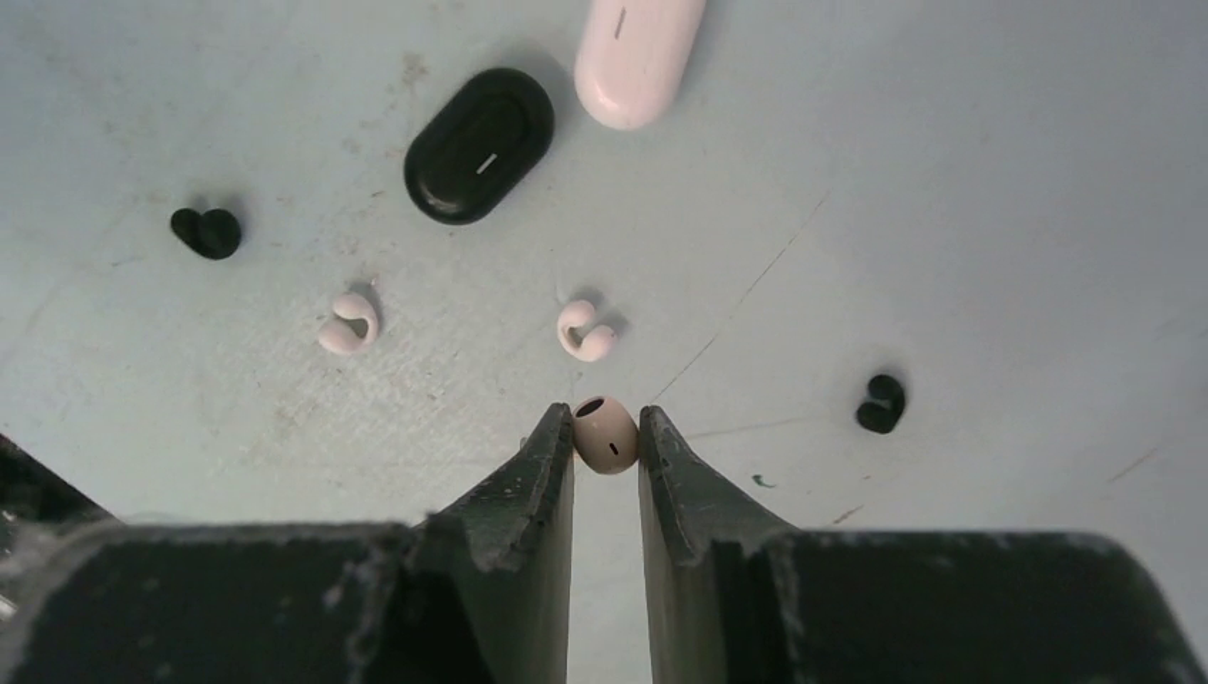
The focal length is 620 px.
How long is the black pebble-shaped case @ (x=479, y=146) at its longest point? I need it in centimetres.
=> 6.6 centimetres
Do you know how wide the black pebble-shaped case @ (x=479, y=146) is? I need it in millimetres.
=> 38 millimetres
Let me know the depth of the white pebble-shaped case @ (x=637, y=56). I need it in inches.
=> 8.7 inches
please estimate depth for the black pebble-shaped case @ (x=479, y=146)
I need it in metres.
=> 0.230 metres
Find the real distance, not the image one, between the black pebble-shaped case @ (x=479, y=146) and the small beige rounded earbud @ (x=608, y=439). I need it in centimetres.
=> 14.0 centimetres
